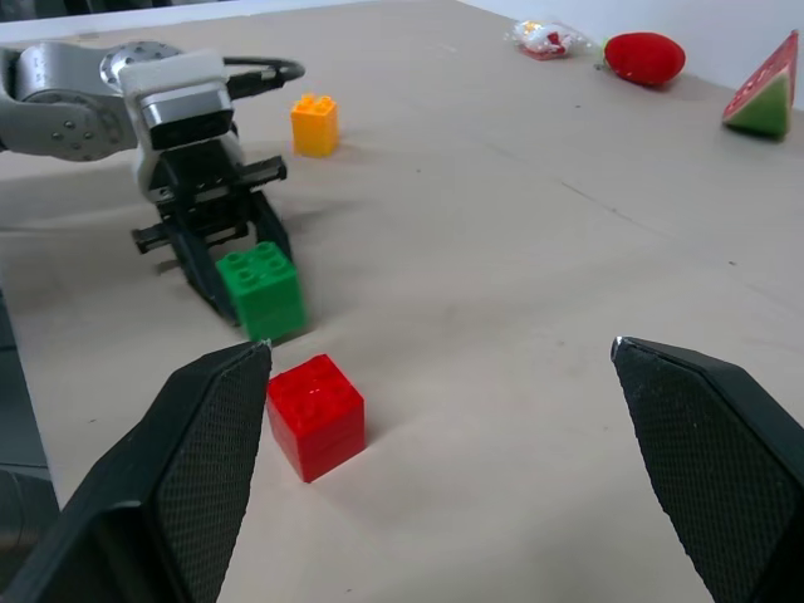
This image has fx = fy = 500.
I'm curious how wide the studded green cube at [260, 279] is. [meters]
0.03 m.
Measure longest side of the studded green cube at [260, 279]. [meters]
0.05 m.
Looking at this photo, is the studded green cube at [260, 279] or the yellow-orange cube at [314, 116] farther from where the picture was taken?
The yellow-orange cube.
